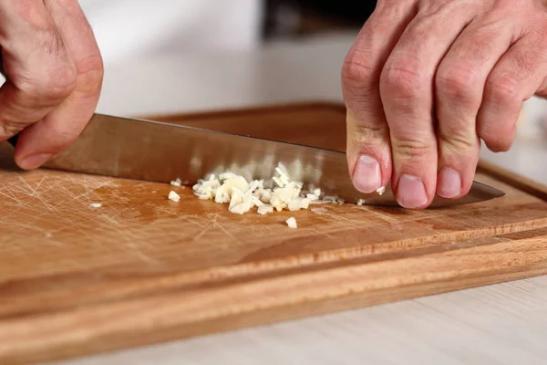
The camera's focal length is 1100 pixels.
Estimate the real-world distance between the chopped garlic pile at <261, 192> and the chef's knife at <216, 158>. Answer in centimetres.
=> 2.8
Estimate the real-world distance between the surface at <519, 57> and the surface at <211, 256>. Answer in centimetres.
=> 13.9
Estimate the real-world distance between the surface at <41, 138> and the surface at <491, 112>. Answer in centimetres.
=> 18.3
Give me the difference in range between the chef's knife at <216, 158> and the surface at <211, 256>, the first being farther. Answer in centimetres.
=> 7.9
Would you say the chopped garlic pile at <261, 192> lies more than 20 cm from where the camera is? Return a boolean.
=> true
